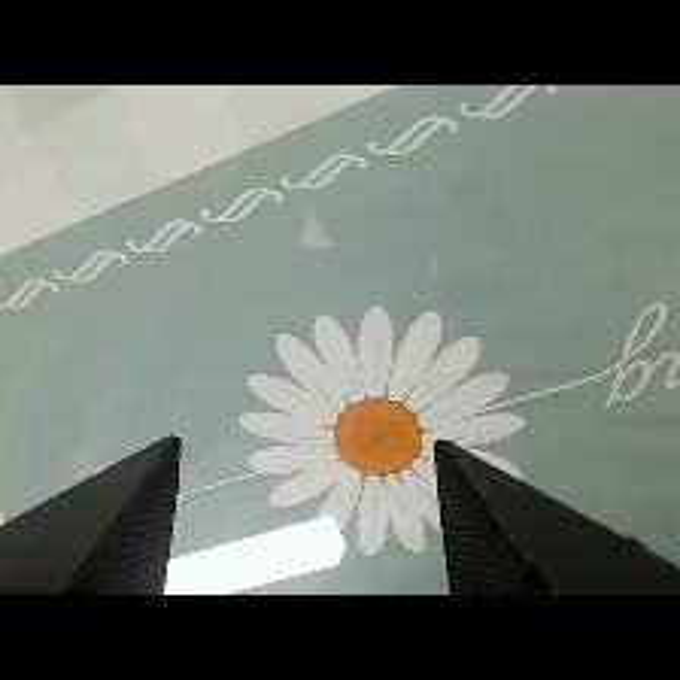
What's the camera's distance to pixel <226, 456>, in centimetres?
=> It's 33.0 cm away.
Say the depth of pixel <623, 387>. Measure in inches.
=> I'd estimate 11.6 in.
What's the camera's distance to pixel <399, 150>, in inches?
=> 10.6 in from the camera.
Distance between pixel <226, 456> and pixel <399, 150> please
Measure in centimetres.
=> 15.4 cm
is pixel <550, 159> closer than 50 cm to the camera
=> yep
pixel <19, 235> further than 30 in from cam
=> nope
